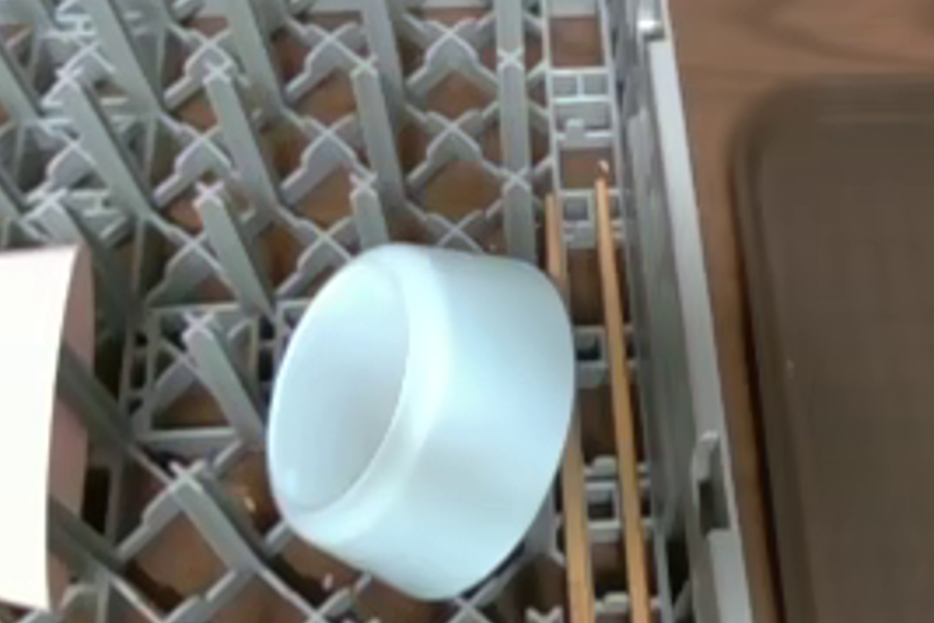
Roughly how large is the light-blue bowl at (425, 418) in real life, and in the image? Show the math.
Physical size ≈ 10.3 cm
Edges: (378, 577), (460, 251)
Size in pixels = √((460 - 378)² + (577 - 251)²) = 336 px
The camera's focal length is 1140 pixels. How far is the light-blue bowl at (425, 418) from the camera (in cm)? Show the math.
Depth = focal length · physical size / size in pixels = 1140 · 10.3 / 336 = 34.9 cm
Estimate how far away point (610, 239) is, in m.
0.47
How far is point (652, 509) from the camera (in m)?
0.42
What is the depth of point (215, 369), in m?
0.38
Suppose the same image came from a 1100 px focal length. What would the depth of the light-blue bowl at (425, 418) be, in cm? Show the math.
Depth = focal length · physical size / size in pixels = 1100 · 10.3 / 336 = 33.7 cm
